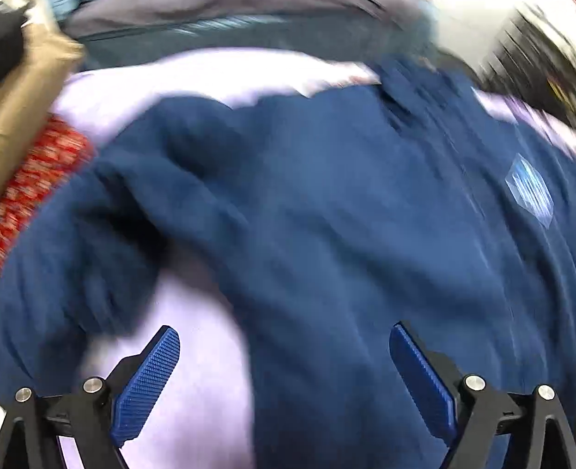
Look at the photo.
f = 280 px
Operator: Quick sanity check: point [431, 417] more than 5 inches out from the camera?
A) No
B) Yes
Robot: A)
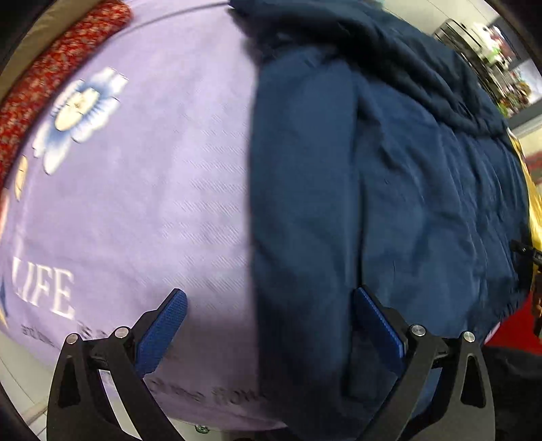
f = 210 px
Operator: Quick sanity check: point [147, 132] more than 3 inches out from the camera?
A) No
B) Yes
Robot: B)
